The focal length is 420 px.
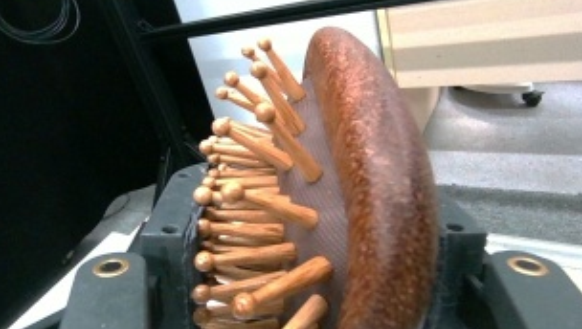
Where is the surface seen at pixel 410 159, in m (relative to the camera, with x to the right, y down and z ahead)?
(0.018, -0.001, 0.065)

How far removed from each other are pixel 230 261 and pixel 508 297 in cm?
4.9

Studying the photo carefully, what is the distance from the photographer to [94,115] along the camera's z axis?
1398 millimetres

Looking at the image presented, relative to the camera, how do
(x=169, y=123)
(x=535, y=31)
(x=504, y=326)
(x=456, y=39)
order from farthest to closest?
(x=169, y=123), (x=456, y=39), (x=535, y=31), (x=504, y=326)

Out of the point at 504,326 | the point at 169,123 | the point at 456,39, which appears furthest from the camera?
the point at 169,123

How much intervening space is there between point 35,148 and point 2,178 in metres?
0.132

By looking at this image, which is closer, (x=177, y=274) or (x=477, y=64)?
(x=177, y=274)

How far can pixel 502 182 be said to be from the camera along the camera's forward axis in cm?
139.1

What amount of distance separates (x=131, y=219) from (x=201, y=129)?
42.2 cm

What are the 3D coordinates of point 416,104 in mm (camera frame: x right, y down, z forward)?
(462, -223, 1586)

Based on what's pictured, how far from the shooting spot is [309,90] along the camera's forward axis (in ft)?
0.310

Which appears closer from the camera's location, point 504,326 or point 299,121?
point 504,326

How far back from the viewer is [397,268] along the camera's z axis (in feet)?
0.198

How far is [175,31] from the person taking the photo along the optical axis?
1.260 metres

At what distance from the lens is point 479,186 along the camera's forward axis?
1.402m

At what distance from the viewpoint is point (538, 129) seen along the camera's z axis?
1569 mm

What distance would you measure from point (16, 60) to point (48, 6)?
0.197 m

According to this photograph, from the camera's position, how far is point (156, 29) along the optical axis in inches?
51.24

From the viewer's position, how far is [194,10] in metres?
1.489

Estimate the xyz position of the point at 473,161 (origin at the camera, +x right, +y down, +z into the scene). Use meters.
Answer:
(0.638, -0.009, 1.510)

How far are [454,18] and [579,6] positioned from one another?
27.7cm

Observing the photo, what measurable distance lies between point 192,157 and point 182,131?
0.110m
